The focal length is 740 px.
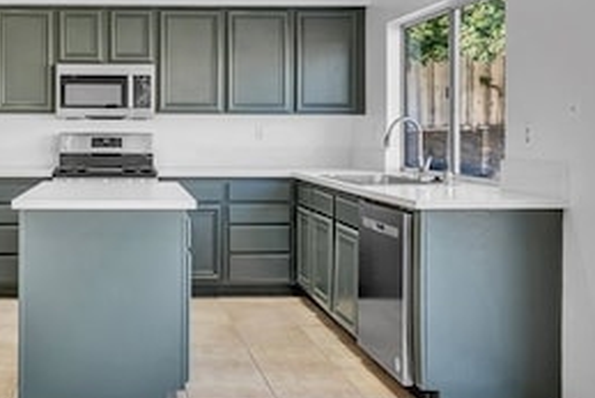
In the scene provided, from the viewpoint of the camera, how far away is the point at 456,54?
462cm

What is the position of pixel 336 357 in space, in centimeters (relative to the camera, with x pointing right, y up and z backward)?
(17, -81, -405)

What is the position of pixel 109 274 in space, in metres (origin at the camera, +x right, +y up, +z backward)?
(-0.78, -0.31, -2.98)

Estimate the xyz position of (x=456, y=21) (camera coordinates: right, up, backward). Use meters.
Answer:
(0.91, 1.07, -4.61)

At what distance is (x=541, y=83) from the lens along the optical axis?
11.5 feet

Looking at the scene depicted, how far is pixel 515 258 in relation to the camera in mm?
3420

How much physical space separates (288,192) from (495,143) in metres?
1.60

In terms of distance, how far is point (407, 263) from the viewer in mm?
3364

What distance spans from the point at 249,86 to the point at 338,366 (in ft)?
8.05

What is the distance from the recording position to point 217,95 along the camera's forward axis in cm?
553

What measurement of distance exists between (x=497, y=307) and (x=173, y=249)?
55.2 inches

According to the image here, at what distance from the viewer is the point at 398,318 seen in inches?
136

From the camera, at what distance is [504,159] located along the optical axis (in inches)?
150

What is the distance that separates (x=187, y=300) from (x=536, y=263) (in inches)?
58.5

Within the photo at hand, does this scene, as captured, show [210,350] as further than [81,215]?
Yes

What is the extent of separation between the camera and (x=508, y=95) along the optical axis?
3.80m

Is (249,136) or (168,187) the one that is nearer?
(168,187)

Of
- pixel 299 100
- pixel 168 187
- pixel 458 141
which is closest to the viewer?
pixel 168 187

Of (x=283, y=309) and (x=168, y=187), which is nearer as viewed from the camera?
(x=168, y=187)

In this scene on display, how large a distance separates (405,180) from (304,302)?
114 cm

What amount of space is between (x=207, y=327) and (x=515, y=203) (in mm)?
1974

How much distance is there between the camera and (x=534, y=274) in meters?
3.44

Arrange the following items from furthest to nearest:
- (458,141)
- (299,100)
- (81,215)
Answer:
(299,100), (458,141), (81,215)
